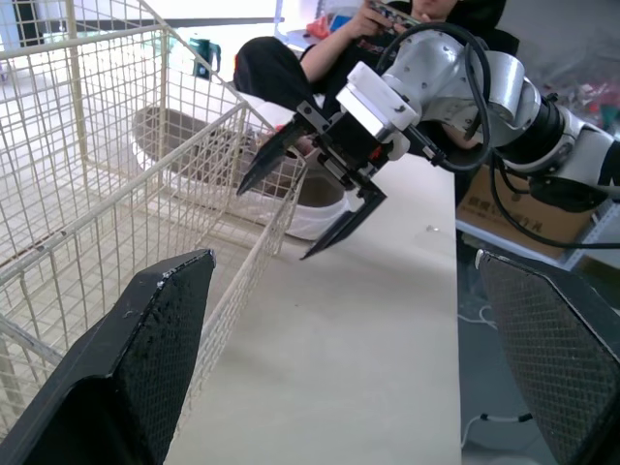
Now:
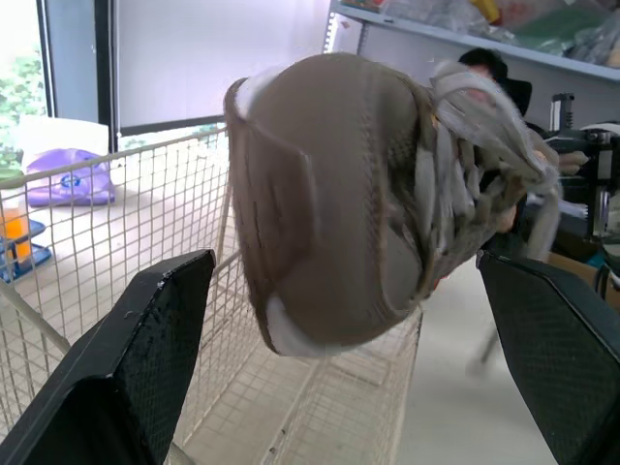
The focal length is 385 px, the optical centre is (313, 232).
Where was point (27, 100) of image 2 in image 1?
out of view
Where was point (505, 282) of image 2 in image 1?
on the gripper
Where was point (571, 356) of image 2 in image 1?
on the gripper
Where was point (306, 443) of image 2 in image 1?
hidden
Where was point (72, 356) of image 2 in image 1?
on the gripper
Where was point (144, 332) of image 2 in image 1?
on the gripper
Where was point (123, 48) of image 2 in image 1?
out of view
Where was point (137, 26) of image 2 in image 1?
out of view
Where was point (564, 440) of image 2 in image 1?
on the gripper
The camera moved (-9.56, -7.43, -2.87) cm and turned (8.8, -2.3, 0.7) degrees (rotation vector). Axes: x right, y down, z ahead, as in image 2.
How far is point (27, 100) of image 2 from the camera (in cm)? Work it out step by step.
Same point in image 1: out of view, so can't triangulate
Depth ~ 90.2 cm
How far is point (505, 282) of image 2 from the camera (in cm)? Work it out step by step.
Same point in image 1: it moves with the camera, so can't triangulate
Depth ~ 8.9 cm
